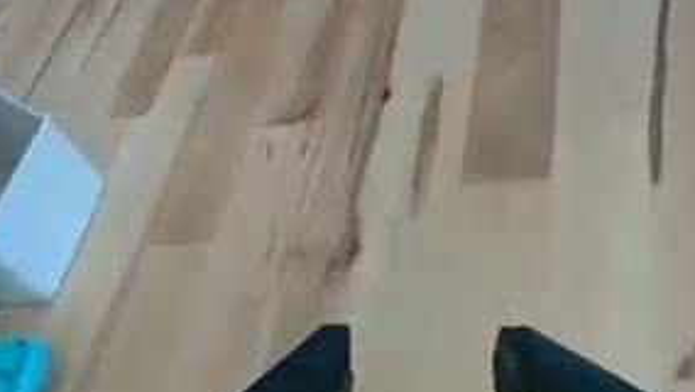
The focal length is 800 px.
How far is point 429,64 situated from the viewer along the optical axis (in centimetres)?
45.5

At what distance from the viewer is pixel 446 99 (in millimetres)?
432

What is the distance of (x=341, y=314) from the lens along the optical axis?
0.366 m

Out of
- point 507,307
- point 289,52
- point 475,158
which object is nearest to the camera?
point 507,307

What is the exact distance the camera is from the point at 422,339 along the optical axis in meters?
0.342

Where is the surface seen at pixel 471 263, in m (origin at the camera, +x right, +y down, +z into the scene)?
(0.056, 0.031, 0.359)

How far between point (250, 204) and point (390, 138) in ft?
0.275

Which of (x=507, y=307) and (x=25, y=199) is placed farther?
(x=25, y=199)

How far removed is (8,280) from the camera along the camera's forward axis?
421 mm

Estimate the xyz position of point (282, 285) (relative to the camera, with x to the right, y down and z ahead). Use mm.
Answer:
(-32, 44, 389)

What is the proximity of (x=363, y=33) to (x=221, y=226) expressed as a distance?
156 mm

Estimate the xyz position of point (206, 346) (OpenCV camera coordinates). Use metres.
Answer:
(-0.068, 0.073, 0.380)

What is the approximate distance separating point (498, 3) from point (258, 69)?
15.5 cm

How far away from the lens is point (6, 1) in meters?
0.718

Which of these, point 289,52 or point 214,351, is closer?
point 214,351

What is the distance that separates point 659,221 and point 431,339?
4.28 inches

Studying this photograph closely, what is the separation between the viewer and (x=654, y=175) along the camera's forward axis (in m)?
0.355

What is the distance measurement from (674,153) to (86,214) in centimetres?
32.5

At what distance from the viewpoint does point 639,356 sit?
0.304 m

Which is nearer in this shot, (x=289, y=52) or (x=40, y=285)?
(x=40, y=285)

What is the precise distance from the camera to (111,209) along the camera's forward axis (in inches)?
18.65

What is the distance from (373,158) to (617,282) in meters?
0.148

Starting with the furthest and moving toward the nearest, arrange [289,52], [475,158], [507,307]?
1. [289,52]
2. [475,158]
3. [507,307]
